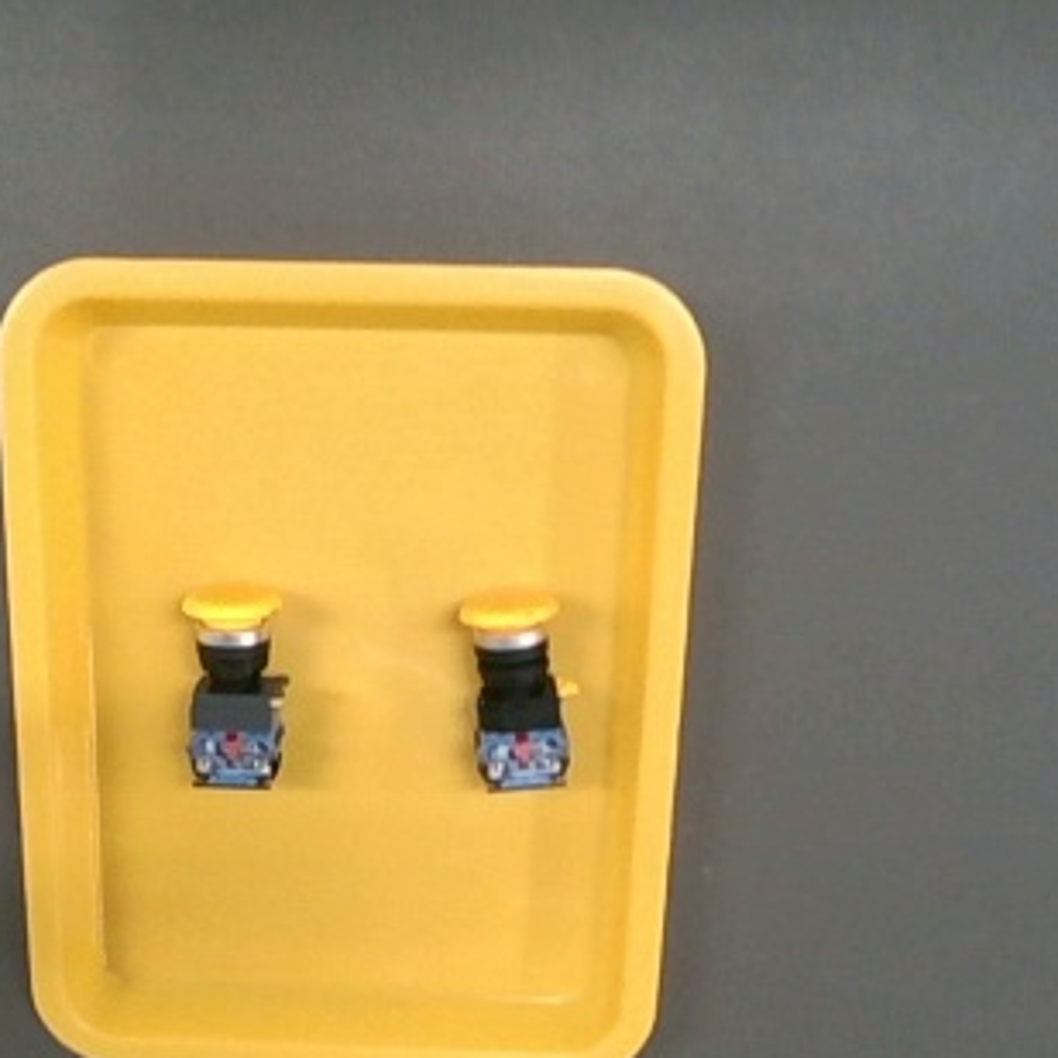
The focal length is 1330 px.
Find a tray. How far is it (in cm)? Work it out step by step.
Pixel: (383, 441)
Endpoints: (15, 663), (681, 677)
Apparent span = √((681 − 15)² + (677 − 663)²) = 666 px
Actual span ≈ 26.5 cm
Distance = focal length × actual span ÷ apparent span = 1330 × 26.5 ÷ 666 = 52.9 cm
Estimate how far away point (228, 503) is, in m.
0.540
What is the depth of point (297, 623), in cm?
55.1
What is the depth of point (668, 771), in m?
0.528
